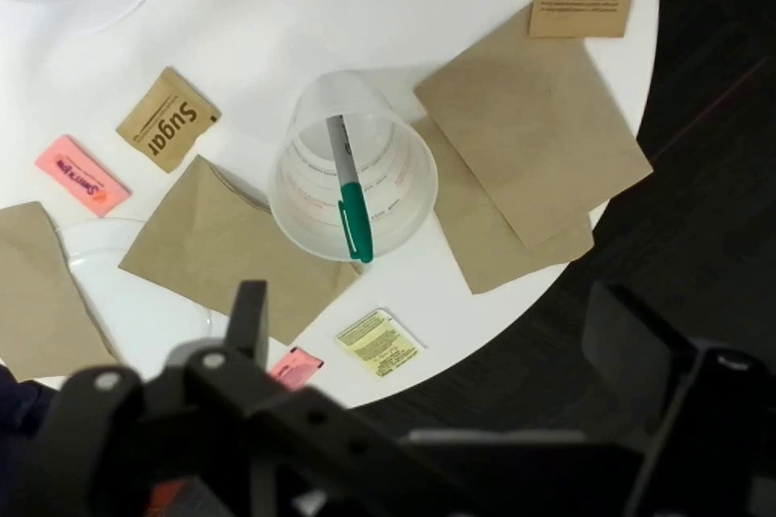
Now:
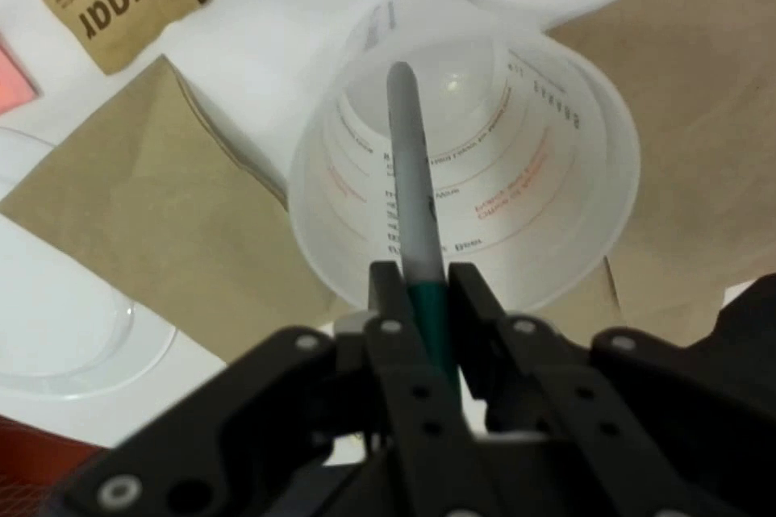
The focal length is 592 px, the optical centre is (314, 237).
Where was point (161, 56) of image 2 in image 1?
[197, 155]
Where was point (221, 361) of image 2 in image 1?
[275, 339]
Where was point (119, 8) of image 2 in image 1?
[169, 135]
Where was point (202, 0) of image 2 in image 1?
[214, 119]
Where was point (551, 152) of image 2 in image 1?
[413, 164]
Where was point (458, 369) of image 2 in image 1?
on the gripper
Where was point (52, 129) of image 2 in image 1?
[141, 212]
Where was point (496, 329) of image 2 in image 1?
on the gripper
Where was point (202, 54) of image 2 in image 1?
[220, 149]
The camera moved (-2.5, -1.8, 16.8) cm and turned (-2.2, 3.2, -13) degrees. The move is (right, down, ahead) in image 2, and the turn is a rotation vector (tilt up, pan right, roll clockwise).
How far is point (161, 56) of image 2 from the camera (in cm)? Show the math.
Match in image 1: (197, 155)
Lens distortion: small
Without the rotation = (197, 155) rotated by (2.2, -3.2, 13) degrees = (186, 102)
Shift in y = 102 - 56 = 46 px
Pixels from centre = 102 - 237 = -135 px
Depth = (focal length * move down - pixels from centre * move ahead) / shift = (592 * (-1.8) - (-135) * 16.8) / 46 = (-1065.6 - (-2268)) / 46 = 1202.4 / 46 = 26.1 cm
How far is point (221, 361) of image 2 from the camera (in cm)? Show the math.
Match in image 1: (275, 339)
Lens distortion: small
Without the rotation = (275, 339) rotated by (2.2, -3.2, 13) degrees = (223, 301)
Shift in y = 301 - 361 = -60 px
Pixels from centre = 301 - 237 = 64 px
Depth = (focal length * move down - pixels from centre * move ahead) / shift = (592 * (-1.8) - 64 * 16.8) / (-60) = (-1065.6 - 1075.2) / (-60) = -2140.8 / (-60) = 35.7 cm
